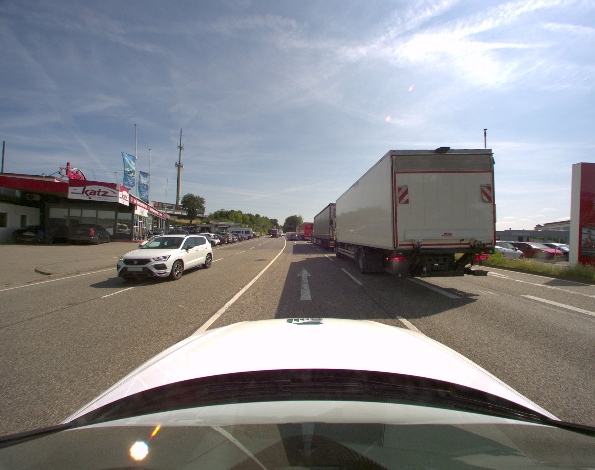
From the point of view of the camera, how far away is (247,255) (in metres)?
16.7

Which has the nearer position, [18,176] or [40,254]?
[40,254]

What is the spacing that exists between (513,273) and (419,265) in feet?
18.1

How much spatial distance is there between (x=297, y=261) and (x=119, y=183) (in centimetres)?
1709

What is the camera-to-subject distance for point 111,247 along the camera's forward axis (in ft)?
59.1

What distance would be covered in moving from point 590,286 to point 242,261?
44.2 feet

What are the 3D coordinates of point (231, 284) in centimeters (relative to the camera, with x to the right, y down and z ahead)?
(-214, 153, 674)

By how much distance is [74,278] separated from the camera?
8.14 metres

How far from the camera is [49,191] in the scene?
1648cm

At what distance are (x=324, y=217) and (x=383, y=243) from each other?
1541 cm

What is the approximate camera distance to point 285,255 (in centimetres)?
1582

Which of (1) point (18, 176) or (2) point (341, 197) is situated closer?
(2) point (341, 197)

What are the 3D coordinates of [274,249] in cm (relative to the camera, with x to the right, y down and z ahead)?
(-276, 156, 2299)

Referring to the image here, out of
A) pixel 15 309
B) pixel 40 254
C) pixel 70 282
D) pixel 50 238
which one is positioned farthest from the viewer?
pixel 50 238

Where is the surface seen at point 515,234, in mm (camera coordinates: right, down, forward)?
(45122, 198, 47013)

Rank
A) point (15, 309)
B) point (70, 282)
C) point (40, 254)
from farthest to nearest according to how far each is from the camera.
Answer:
point (40, 254), point (70, 282), point (15, 309)

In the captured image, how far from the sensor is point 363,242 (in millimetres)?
8186

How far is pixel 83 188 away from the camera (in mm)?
17356

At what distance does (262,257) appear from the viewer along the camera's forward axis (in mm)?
14513

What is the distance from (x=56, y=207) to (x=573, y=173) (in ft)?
116

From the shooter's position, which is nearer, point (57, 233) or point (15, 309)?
point (15, 309)

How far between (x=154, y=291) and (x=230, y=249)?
57.2 feet

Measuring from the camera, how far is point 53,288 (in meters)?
6.66
